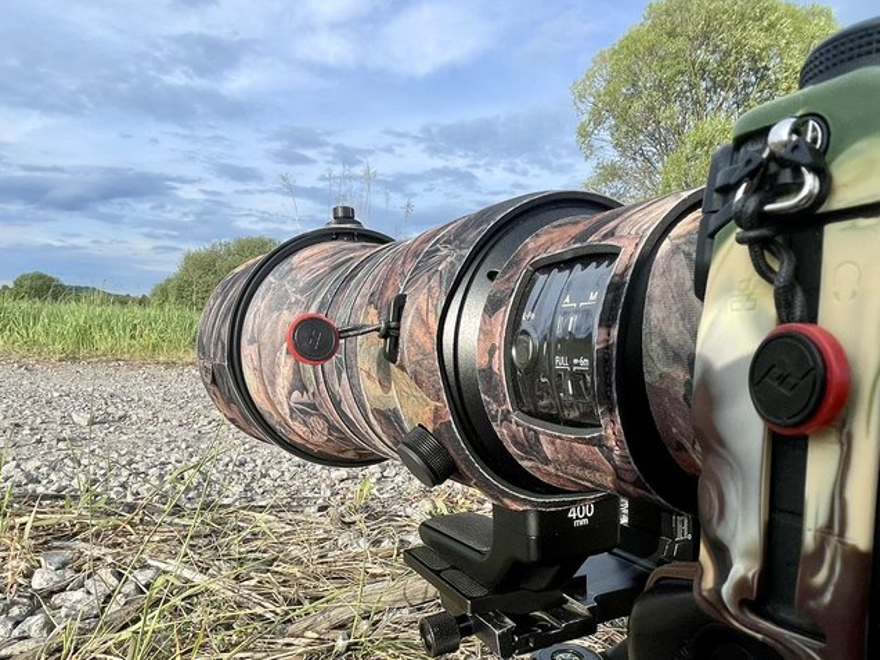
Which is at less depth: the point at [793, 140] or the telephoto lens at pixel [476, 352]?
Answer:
The point at [793, 140]
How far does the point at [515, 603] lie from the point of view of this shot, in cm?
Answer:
39.7 centimeters
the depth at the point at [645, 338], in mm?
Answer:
242 millimeters
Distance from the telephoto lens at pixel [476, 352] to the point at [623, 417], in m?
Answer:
0.080 meters
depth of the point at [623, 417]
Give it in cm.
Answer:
24.9 centimeters
